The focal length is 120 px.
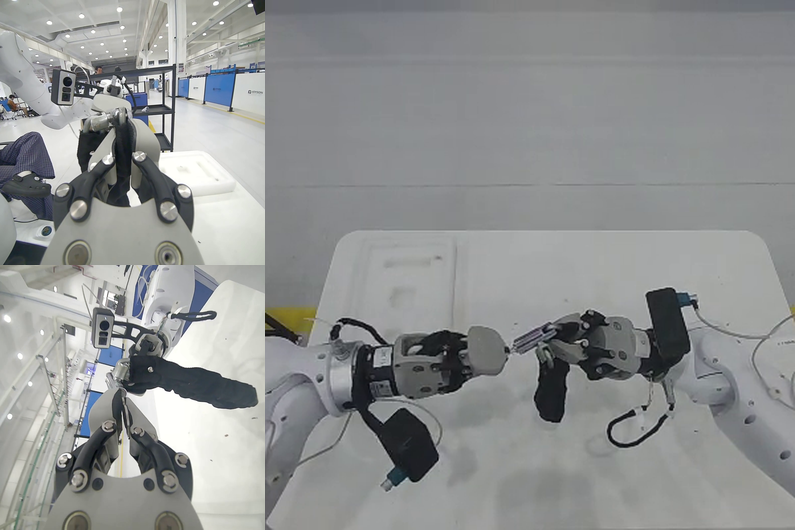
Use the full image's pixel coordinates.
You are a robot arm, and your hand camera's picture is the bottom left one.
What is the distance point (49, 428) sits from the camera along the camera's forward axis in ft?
17.578

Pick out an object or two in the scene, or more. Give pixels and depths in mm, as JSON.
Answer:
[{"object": "key", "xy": [125, 409], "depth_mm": 115}]

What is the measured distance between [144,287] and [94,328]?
2.943 feet

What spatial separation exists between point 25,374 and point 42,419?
7.631 ft

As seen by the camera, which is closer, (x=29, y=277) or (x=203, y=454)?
(x=203, y=454)

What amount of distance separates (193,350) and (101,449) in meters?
0.597

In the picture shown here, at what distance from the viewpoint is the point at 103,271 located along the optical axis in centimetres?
496.5

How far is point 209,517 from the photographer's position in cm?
30.2

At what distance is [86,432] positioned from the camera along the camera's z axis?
280.1 cm

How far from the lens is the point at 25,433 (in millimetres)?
4659

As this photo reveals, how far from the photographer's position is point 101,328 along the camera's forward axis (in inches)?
8.45

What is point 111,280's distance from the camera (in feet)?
17.220

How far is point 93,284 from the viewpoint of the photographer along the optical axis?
17.666ft

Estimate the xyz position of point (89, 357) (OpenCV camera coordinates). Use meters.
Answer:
(-2.304, -2.121, 6.256)

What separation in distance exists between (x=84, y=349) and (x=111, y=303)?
8.623 ft

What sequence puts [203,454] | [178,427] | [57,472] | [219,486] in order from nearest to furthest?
1. [57,472]
2. [219,486]
3. [203,454]
4. [178,427]

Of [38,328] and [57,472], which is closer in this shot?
[57,472]

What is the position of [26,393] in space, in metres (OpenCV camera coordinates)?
(-4.323, -0.164, 4.492)
